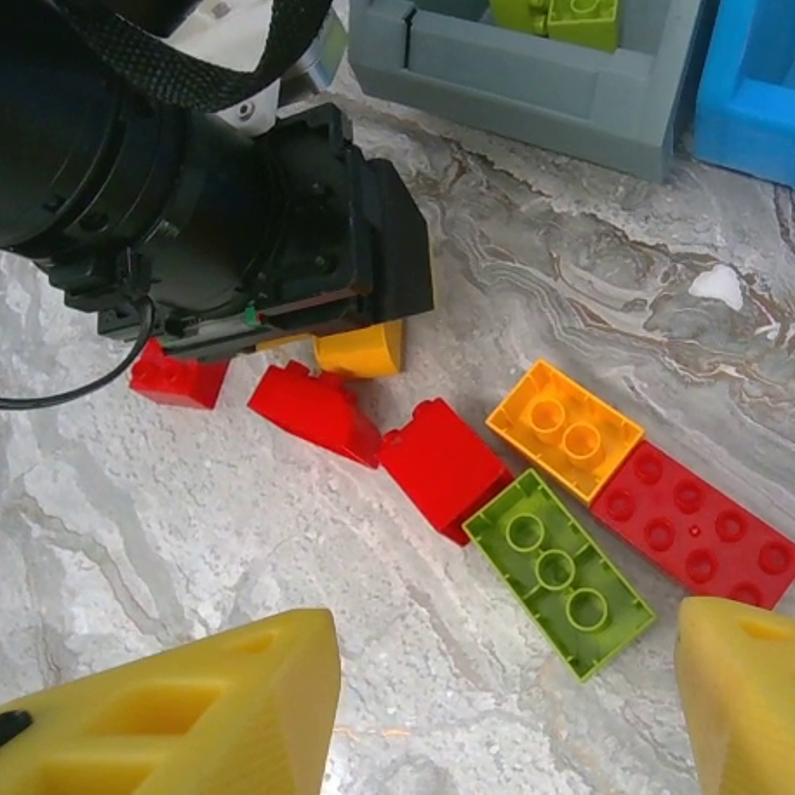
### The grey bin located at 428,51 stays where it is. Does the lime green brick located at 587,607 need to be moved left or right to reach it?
left

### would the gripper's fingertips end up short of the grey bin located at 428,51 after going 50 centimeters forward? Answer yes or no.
no

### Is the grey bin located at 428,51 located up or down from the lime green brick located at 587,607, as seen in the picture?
up

